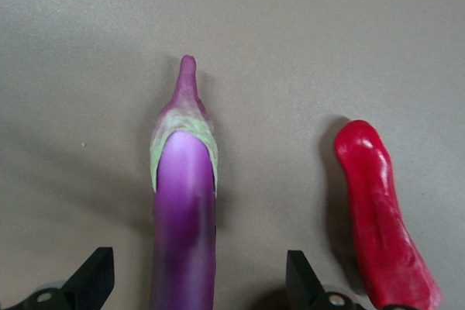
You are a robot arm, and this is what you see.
Prompt: How far to the left or right of where the gripper is pointing is the red chili near (380, 212), in metres?
Response: Right 0.102 metres.

Prompt: Please estimate how far the red chili near (380, 212) lies ahead of the gripper tips along its pointing axis. Report lengths in metres.
Response: ~0.009 metres.

Prompt: teleop check: sideways distance from claw to the eggplant near (184, 220), in metres?
Response: Left 0.008 metres.

Prompt: Estimate depth: the eggplant near (184, 220). Report lengths in metres.
Response: ~0.153 metres.

Prompt: To point my fingers straight at the eggplant near (184, 220), up or down in my image?
Response: Up.

